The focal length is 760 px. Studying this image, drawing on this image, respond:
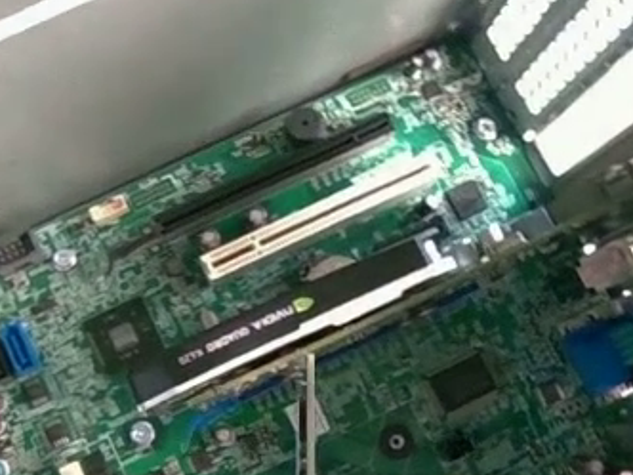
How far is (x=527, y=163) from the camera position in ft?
0.58

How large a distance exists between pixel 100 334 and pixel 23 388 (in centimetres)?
2.1

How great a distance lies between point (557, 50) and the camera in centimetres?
16.1

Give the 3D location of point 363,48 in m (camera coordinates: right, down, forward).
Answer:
(0.010, -0.041, 0.174)

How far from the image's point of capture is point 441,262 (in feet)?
0.48

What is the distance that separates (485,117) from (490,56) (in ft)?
0.04

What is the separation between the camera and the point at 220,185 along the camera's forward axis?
0.580 feet

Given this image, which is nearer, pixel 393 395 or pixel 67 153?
pixel 67 153

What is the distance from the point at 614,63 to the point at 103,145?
3.84 inches

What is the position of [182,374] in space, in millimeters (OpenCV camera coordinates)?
(-25, 25, 137)

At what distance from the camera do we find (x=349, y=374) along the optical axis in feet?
0.56

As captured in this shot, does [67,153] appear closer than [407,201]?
Yes

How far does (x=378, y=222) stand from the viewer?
17.9cm

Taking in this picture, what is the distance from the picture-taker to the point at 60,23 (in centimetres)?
11.2

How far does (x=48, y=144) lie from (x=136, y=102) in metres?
0.02

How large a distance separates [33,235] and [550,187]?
115 mm

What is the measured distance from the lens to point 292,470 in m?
0.17

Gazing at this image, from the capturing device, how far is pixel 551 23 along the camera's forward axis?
0.16 meters

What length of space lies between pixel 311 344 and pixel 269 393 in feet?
0.11

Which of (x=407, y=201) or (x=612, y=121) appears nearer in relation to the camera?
(x=612, y=121)

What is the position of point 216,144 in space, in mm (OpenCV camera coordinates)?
(-24, -22, 182)
